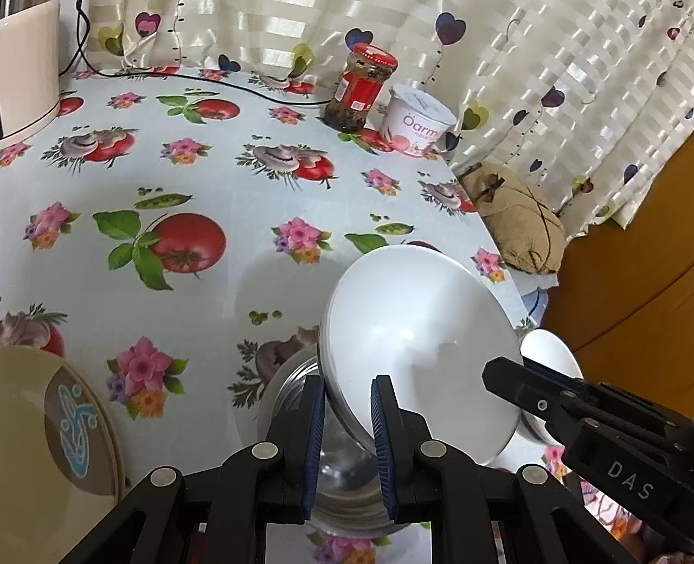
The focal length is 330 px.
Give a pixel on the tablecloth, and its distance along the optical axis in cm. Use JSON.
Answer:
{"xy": [217, 165], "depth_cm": 32.3}

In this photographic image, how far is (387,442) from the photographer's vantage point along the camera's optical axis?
0.08 m

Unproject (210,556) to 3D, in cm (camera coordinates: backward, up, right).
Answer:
(-4.1, -4.9, -2.5)

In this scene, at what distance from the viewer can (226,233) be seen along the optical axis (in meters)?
0.28

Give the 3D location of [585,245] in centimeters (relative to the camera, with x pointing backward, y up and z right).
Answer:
(-83.3, 12.4, 73.1)

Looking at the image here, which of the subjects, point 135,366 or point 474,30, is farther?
point 474,30

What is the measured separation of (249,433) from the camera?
0.634 feet

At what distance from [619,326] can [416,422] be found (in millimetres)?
998

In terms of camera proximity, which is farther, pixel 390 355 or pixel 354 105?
pixel 354 105

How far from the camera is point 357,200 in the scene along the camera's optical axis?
0.37 meters

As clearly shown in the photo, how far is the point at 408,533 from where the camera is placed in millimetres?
186

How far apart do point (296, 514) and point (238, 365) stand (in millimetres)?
167

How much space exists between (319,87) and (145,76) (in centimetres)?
31.0

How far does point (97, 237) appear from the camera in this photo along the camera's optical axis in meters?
0.22

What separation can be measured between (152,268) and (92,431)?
0.14 metres

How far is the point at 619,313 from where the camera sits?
72.7 centimetres

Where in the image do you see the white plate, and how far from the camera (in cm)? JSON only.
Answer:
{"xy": [428, 339], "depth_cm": 19.0}

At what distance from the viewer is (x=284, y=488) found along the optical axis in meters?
0.07
